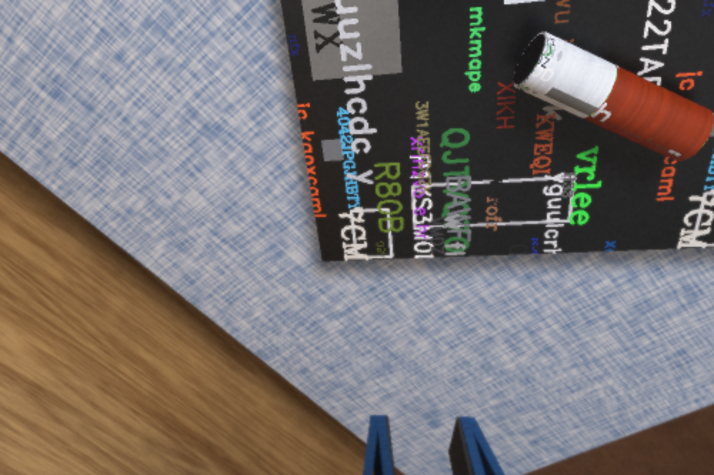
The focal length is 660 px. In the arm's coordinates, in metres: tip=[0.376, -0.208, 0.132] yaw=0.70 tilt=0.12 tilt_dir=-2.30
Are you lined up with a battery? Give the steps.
Battery: pixel (613, 97)
Where the gripper would land: (414, 99)
Offset right in the image ~ 0.068 m
Offset up in the image ~ 0.015 m
Image right, in the arm's axes = (cos(yaw), sin(yaw)) = (cos(0.70), sin(0.70)) = (0.765, 0.644)
Image up, in the arm's axes = (-sin(yaw), cos(yaw)) = (-0.644, 0.765)
Move = offset right * image right + offset up * image up = 0.068 * (0.765, 0.644) + 0.015 * (-0.644, 0.765) = (0.042, 0.055) m
Target = tip + move = (0.376, -0.208) + (0.042, 0.055) = (0.418, -0.153) m
Length of the move = sqrt(0.042**2 + 0.055**2) = 0.069 m
Lined up (within 0.02 m)? 0.069 >= 0.02, so no
